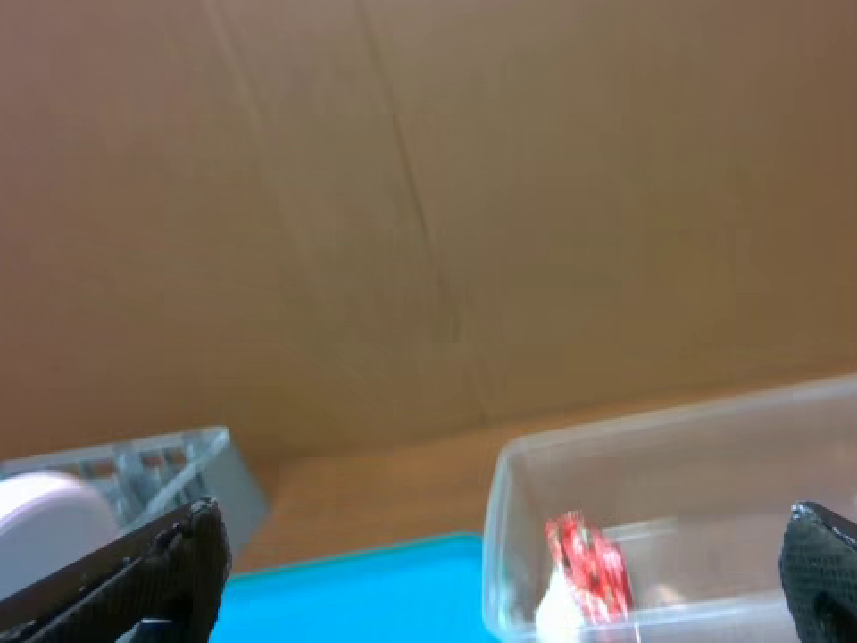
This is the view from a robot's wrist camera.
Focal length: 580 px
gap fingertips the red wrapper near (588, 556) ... 35.9 cm.
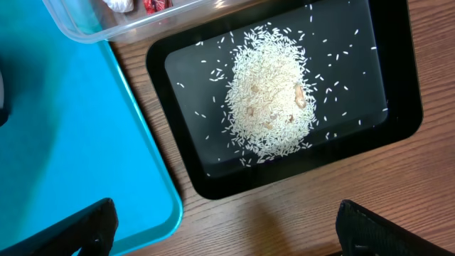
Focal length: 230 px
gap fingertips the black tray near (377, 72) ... 28.2 cm.
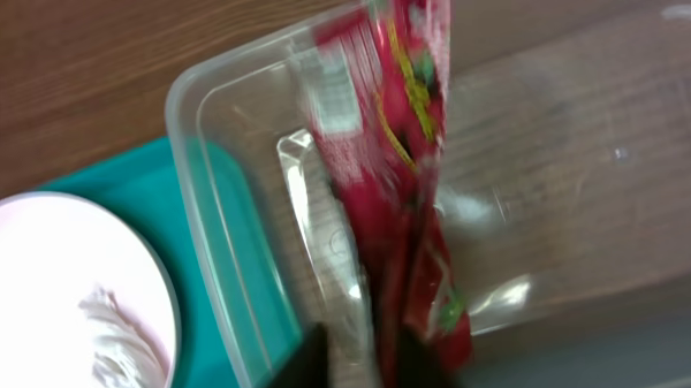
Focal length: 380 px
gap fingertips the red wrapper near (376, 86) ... 7.3 cm.
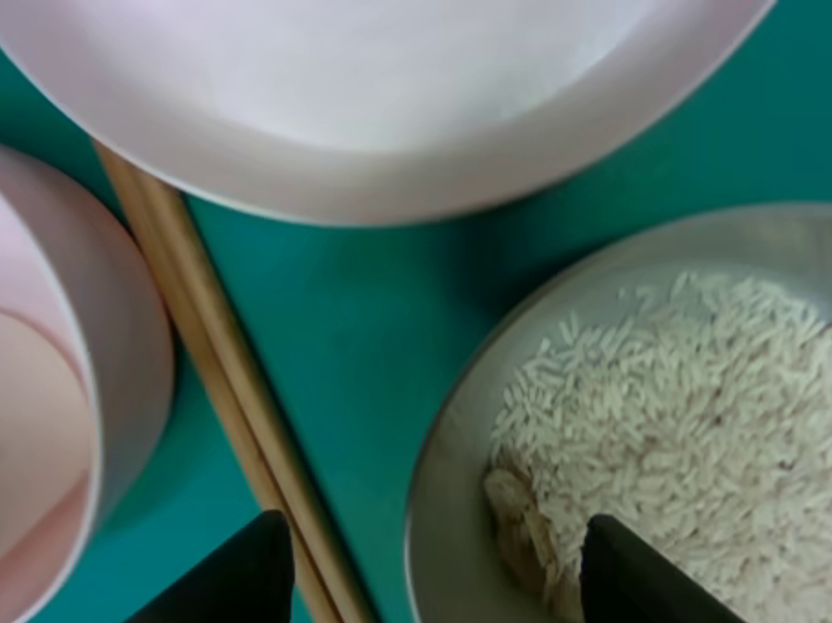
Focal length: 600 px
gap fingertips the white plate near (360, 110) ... 9.3 cm.
